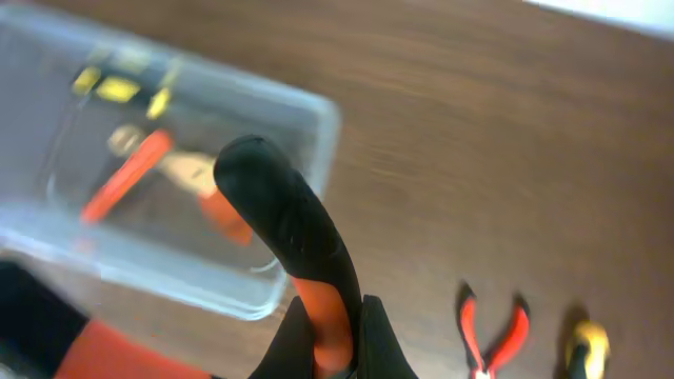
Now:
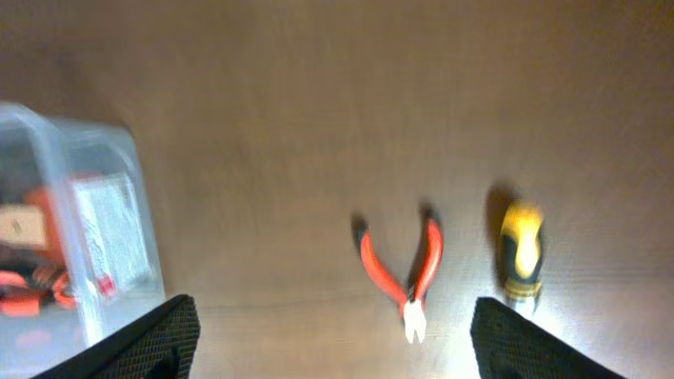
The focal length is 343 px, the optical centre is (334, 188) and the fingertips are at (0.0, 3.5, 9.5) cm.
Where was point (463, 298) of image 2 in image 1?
out of view
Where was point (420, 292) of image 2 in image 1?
[494, 367]
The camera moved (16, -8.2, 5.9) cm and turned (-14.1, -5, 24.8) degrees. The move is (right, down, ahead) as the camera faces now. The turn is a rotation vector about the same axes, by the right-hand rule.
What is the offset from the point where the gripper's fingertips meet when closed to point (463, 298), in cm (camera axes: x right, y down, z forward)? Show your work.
Same point in image 1: out of view, so can't triangulate
Depth by eye ~ 29.3 cm
Right of the camera ~ 11.2 cm
Down from the camera ~ 9.5 cm
From the fingertips = (right, down, depth) - fingertips = (11.2, 9.5, 29.3) - (0.0, 3.5, 9.5) = (11.2, 6.0, 19.8) cm
Is that point where the fingertips would close? no
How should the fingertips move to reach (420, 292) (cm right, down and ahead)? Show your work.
Same point in image 1: (494, 367)
Lens distortion: small
Corrected for the turn = (494, 367) rotated by (14.1, 5, -24.8) degrees = (562, 193)
Parallax in x = 562 - 420 = 142 px
Pixels from centre = 562 - 334 = 228 px
Depth = (focal length * move right - pixels from centre * move ahead) / parallax = (343 * 16 - 228 * 5.9) / 142 = (5488 - 1345.2) / 142 = 4142.8 / 142 = 29.2 cm
Right of the camera = (x - centre x) * depth / focal length = (420 - 334) * 29.2 / 343 = 7.3 cm
Down from the camera = (y - centre y) * depth / focal length = (292 - 188) * 29.2 / 343 = 8.9 cm
From the fingertips = (right, down, depth) - fingertips = (7.3, 8.9, 29.2) - (0.0, 3.5, 9.5) = (7.3, 5.4, 19.7) cm
Is that point where the fingertips would close? no
